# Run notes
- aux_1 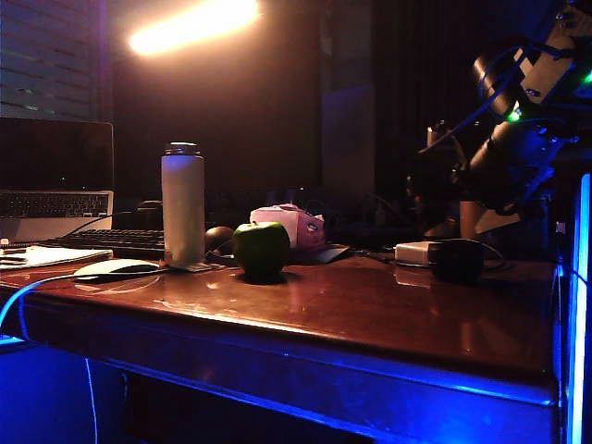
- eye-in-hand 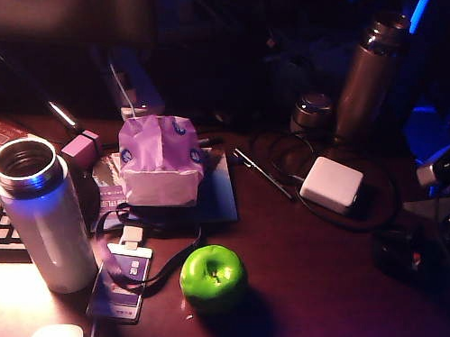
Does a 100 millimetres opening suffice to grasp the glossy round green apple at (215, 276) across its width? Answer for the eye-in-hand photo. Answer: Yes
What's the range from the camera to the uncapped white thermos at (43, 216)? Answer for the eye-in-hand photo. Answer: Close to 397 millimetres.
